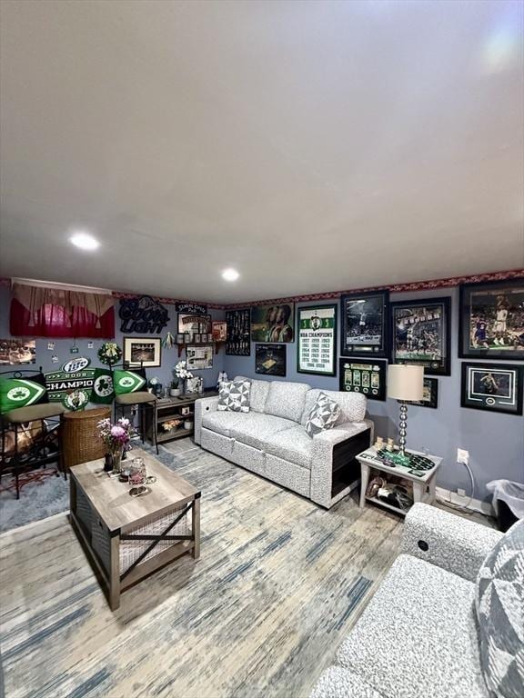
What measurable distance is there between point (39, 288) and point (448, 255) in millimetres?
4188

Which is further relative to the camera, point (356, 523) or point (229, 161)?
point (356, 523)

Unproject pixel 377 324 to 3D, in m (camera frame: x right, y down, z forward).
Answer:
(1.35, -0.28, 3.32)

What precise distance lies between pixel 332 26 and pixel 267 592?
2.46 m

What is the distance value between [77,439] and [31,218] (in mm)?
2483

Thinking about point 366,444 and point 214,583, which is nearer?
point 214,583

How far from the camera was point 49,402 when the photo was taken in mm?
3482

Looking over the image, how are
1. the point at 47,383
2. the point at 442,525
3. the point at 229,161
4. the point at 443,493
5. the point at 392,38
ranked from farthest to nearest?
the point at 47,383 > the point at 443,493 > the point at 442,525 > the point at 229,161 > the point at 392,38

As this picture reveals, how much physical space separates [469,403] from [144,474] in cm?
301

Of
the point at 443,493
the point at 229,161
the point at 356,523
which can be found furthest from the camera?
the point at 443,493

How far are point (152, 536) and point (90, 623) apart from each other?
18.2 inches

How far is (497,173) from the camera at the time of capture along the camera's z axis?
1076 mm

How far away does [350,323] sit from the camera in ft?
11.6

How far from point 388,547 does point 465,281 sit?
8.05 feet

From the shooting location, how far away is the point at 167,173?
1115mm

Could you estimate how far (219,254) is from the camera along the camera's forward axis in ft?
7.02

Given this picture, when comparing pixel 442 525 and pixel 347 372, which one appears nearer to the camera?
pixel 442 525

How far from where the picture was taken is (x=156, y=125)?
878 mm

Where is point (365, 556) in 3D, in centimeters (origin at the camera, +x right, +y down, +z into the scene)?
(74, 149, 203)

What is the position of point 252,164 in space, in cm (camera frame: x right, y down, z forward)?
(-4, -69, 105)

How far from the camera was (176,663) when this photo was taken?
1352 mm

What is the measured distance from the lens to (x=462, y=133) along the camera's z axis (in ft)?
2.88

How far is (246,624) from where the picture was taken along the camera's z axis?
5.04 feet
